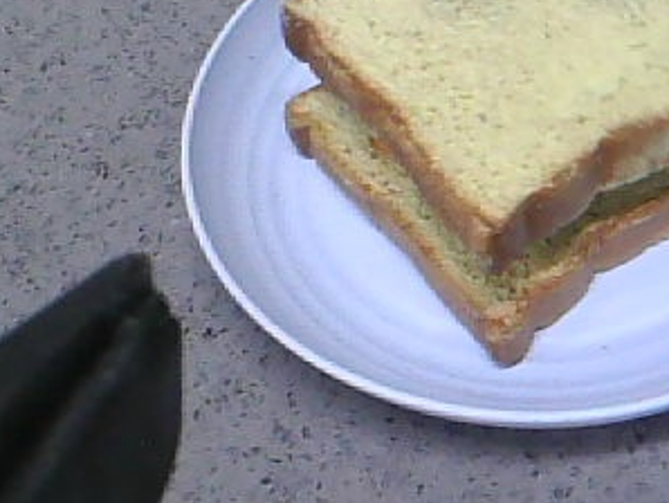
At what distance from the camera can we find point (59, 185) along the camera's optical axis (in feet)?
1.285

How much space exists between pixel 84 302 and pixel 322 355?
20.1 centimetres

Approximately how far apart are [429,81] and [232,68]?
3.73 inches

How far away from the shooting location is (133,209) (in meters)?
0.379

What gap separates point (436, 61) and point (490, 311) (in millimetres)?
72

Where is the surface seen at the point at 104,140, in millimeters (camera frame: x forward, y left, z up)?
(400, 80, 40)

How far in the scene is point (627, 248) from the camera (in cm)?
32.2

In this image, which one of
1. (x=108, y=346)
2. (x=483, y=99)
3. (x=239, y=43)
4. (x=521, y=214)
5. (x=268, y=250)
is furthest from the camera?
(x=239, y=43)

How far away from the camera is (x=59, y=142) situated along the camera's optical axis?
1.323ft

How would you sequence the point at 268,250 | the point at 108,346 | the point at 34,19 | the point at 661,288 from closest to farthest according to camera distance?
the point at 108,346 < the point at 661,288 < the point at 268,250 < the point at 34,19

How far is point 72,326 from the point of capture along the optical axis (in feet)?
0.314

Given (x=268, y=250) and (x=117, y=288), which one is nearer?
(x=117, y=288)

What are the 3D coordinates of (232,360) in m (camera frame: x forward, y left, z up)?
(0.337, 0.029, -0.031)

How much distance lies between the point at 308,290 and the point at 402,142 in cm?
6.0

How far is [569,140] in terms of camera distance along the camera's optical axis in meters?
0.286

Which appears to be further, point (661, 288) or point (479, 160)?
point (661, 288)

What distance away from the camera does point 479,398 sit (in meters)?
0.295

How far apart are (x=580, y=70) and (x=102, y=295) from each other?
228 mm

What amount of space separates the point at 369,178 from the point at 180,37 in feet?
0.421

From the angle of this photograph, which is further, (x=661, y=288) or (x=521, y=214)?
(x=661, y=288)

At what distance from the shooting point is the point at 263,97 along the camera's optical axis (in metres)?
0.382

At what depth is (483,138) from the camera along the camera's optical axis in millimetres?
290

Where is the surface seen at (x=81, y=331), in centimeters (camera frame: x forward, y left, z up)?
(9.6, 2.0, -0.6)
